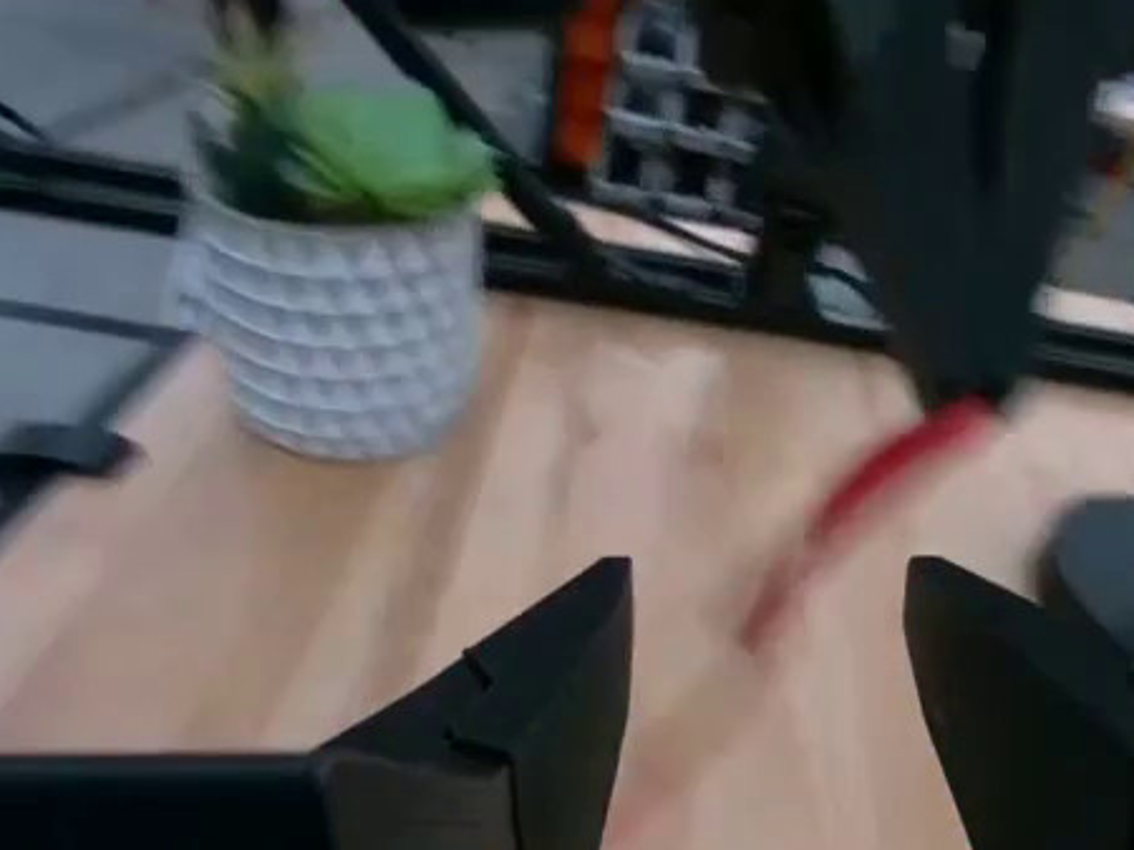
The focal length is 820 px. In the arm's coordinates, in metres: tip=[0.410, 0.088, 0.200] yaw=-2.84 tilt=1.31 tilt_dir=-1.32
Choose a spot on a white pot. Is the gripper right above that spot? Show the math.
White pot: at (338, 314)
Where the gripper would land: below the image
Gap right in the image ≈ -0.151 m
Gap up in the image ≈ 0.252 m
Image right, in the arm's axes = (cos(yaw), sin(yaw)) = (cos(-2.84), sin(-2.84)) = (-0.955, -0.297)
Image up, in the arm's axes = (-sin(yaw), cos(yaw)) = (0.297, -0.955)
Move = gap right × image right + gap up × image up = -0.151 × (-0.955, -0.297) + 0.252 × (0.297, -0.955) = (0.219, -0.196) m
New position = tip + move = (0.410, 0.088) + (0.219, -0.196) = (0.629, -0.108) m
Length of the move = √(0.219² + (-0.196)²) = 0.294 m
Lined up (within 0.02 m)? 0.294 ≥ 0.02, so no
